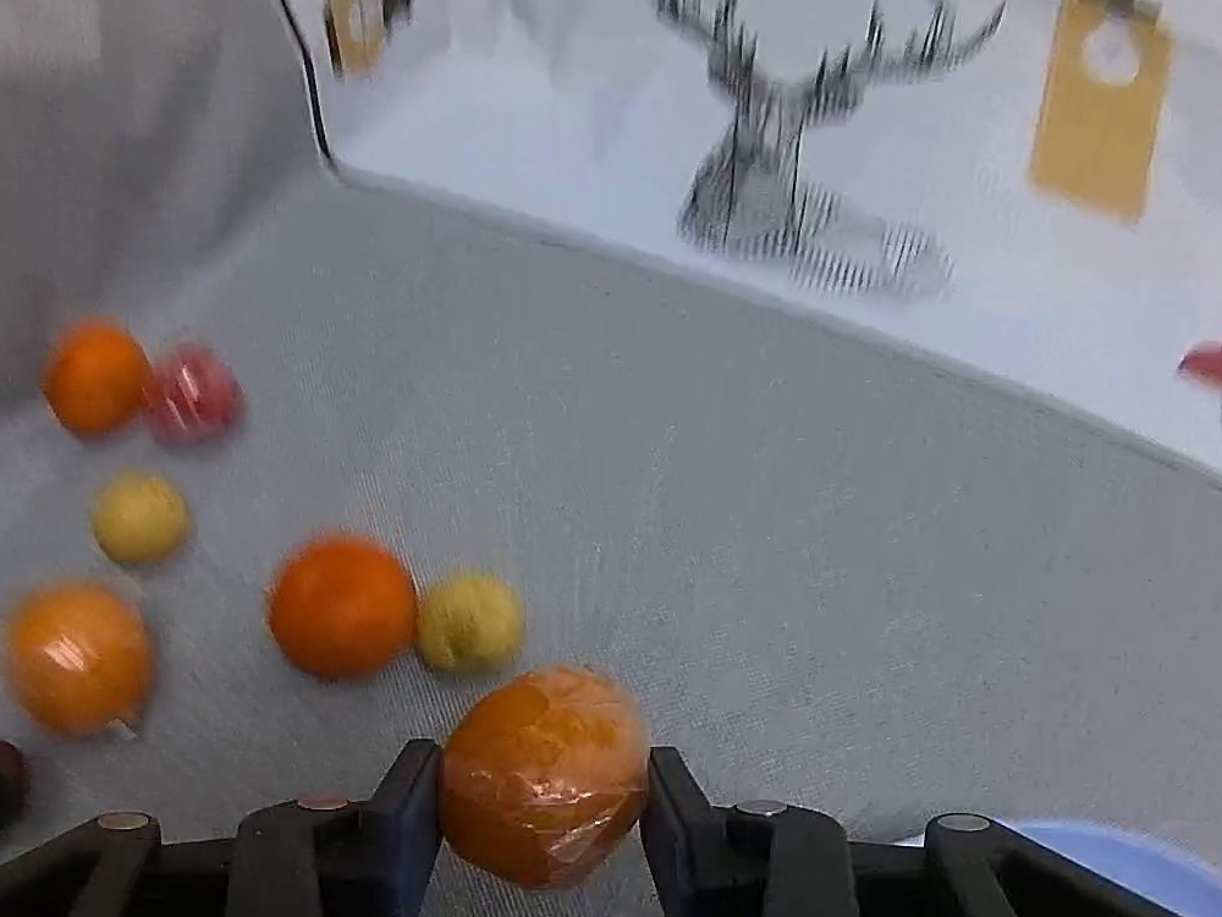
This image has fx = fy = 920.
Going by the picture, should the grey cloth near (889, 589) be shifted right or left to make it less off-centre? Left.
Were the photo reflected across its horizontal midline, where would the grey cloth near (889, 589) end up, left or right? Right.
